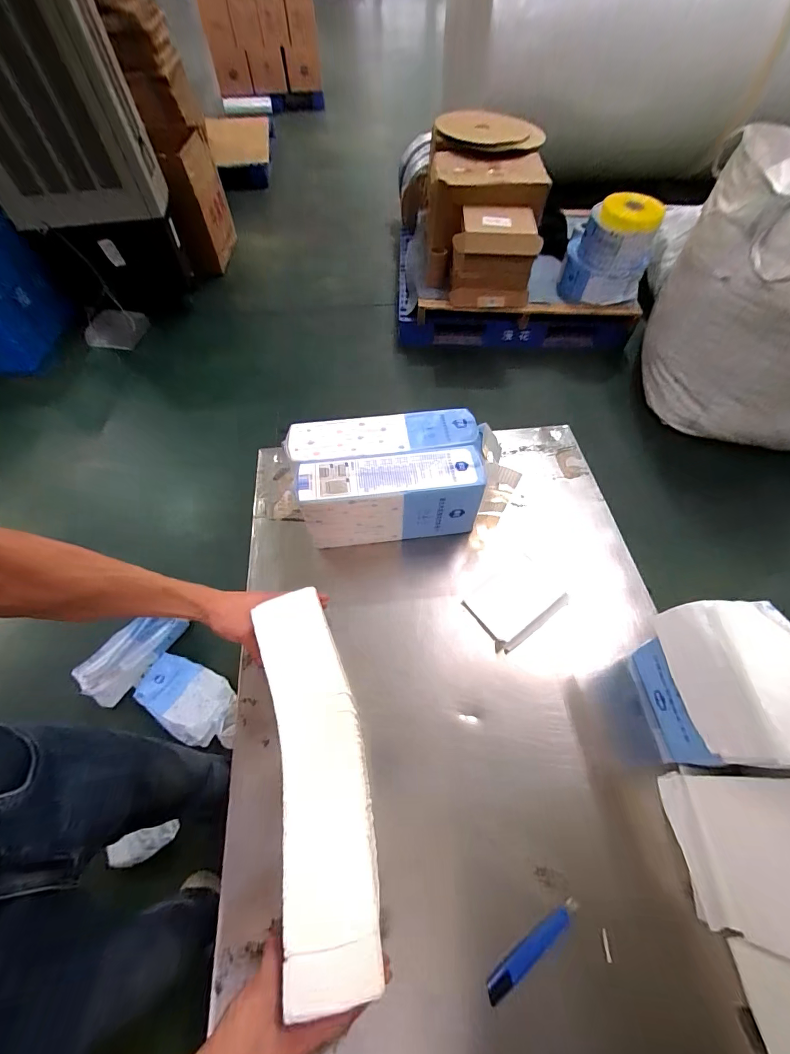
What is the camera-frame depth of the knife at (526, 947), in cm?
48.0
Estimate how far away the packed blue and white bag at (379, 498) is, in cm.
72.5
